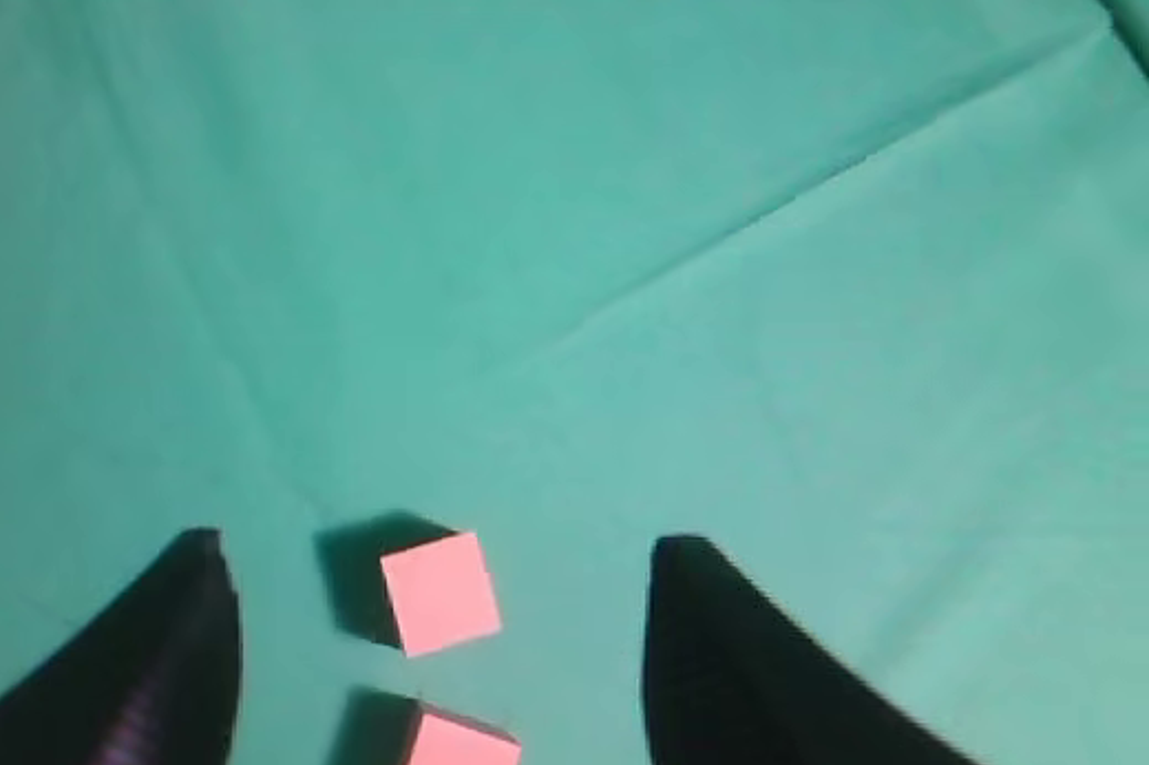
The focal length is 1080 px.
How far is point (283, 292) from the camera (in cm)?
38.1
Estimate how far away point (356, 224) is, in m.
0.391
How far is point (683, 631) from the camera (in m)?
0.102
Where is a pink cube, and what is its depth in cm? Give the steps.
Pixel: (438, 580)
Endpoints: (426, 545), (456, 645)
Size in pixels = sqrt((456 - 426)^2 + (645 - 545)^2) = 104 px
True size: about 3.1 cm
Distance = focal length * true size / size in pixels = 1080 * 3.1 / 104 = 32.2 cm
